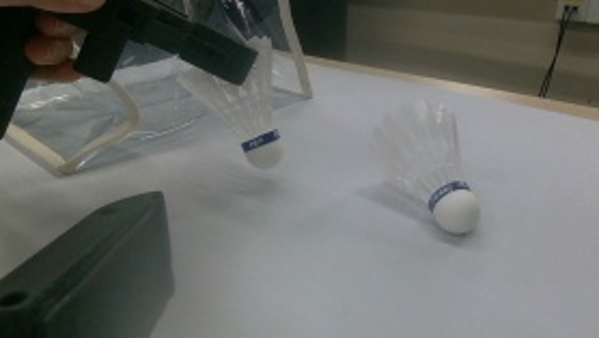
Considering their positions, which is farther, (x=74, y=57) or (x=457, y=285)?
(x=74, y=57)

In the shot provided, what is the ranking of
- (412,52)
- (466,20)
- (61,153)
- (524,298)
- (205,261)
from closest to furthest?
1. (524,298)
2. (205,261)
3. (61,153)
4. (466,20)
5. (412,52)

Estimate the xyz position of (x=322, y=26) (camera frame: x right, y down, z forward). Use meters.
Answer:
(0.072, -0.428, 1.417)

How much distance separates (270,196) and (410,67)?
163.9 centimetres

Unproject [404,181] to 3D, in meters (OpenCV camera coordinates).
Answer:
(0.064, 0.008, 0.279)

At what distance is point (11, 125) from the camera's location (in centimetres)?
43.6

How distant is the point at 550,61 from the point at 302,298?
1.499m

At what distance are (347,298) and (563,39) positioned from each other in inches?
58.64

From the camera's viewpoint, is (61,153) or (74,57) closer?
(74,57)

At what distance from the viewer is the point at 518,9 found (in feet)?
4.752

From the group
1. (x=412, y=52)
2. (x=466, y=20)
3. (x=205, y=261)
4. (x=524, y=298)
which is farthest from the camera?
(x=412, y=52)

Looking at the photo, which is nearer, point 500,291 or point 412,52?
point 500,291

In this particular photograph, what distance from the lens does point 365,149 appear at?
1.204 ft

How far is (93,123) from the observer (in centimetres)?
44.9

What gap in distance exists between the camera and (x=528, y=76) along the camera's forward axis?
4.865 feet

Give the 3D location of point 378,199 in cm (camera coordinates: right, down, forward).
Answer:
(5.1, 1.9, 29.7)

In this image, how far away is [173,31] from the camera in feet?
0.805

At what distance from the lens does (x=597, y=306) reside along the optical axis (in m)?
0.195

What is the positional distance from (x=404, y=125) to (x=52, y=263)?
0.235m

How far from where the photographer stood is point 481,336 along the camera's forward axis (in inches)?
7.38

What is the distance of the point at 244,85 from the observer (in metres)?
0.293

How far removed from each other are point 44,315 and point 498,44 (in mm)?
1687

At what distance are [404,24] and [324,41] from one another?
1.633 ft
